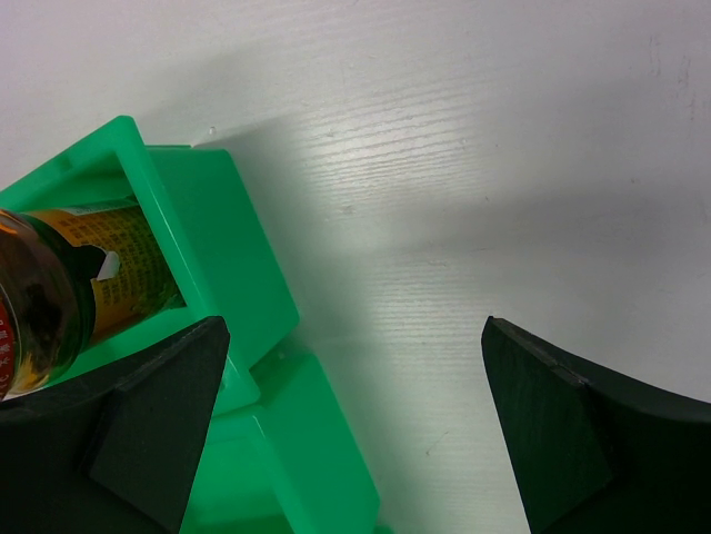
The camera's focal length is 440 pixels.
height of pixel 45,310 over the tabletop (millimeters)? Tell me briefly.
Measured up from the tabletop, pixel 45,310 is at 116 millimeters.

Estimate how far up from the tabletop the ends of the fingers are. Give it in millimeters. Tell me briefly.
The tool tip's height over the tabletop is 78 millimeters.

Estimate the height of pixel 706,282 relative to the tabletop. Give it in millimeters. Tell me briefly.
Measured up from the tabletop, pixel 706,282 is at 0 millimeters.

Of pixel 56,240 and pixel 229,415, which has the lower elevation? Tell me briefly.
Of pixel 56,240 and pixel 229,415, pixel 229,415 is lower.

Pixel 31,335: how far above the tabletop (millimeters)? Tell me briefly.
Relative to the tabletop, the height of pixel 31,335 is 122 millimeters.

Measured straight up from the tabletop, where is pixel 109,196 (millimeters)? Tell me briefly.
Relative to the tabletop, the height of pixel 109,196 is 54 millimeters.

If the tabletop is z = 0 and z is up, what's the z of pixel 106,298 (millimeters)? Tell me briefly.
Measured up from the tabletop, pixel 106,298 is at 92 millimeters.

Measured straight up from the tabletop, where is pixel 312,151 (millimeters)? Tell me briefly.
Pixel 312,151 is 0 millimeters above the tabletop.

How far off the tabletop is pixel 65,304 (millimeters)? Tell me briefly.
Measured up from the tabletop, pixel 65,304 is at 109 millimeters.

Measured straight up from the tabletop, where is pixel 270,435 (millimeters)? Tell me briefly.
Measured up from the tabletop, pixel 270,435 is at 73 millimeters.

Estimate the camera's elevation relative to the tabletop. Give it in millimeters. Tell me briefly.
The lens's height over the tabletop is 211 millimeters.

